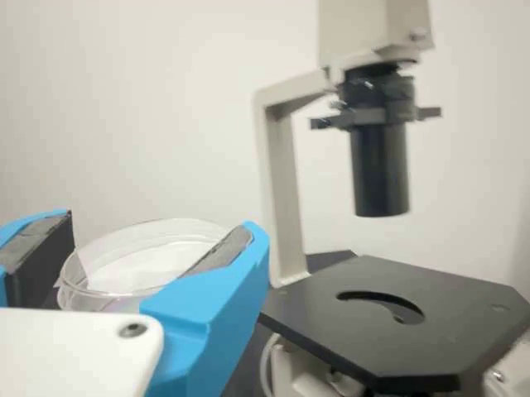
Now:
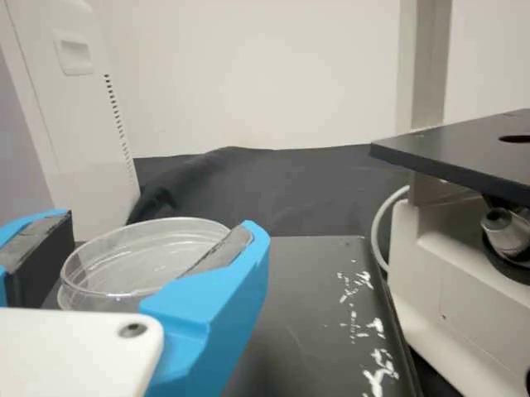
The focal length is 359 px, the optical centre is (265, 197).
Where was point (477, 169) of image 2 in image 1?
[311, 338]
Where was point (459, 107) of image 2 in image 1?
[340, 222]
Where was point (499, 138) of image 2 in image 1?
[336, 295]
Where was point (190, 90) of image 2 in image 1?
[94, 214]
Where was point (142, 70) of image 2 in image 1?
[42, 196]
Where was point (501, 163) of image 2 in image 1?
[329, 329]
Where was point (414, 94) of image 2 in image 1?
[279, 250]
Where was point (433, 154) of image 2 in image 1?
[286, 317]
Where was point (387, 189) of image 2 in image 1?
hidden
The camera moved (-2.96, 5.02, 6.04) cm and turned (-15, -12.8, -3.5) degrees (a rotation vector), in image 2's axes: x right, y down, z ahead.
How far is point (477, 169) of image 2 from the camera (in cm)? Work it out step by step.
Match in image 1: (311, 338)
Lens distortion: small
Corrected for the turn = (311, 338) rotated by (15, 12.8, 3.5) degrees = (385, 247)
Disparity in x = 385 - 477 = -92 px
Pixels from centre = 385 - 265 = 120 px
Depth = (focal length × move right - pixels from centre × move ahead) / disparity = (359 × (-2.96) - 120 × 6.04) / (-92) = (-1062.64 - 724.8) / (-92) = -1787.44 / (-92) = 19.4 cm
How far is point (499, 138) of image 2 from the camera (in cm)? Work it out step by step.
Match in image 1: (336, 295)
Lens distortion: small
Corrected for the turn = (336, 295) rotated by (15, 12.8, 3.5) degrees = (417, 208)
Disparity in x = 417 - 499 = -82 px
Pixels from centre = 417 - 265 = 152 px
Depth = (focal length × move right - pixels from centre × move ahead) / disparity = (359 × (-2.96) - 152 × 6.04) / (-82) = (-1062.64 - 918.08) / (-82) = -1980.72 / (-82) = 24.2 cm
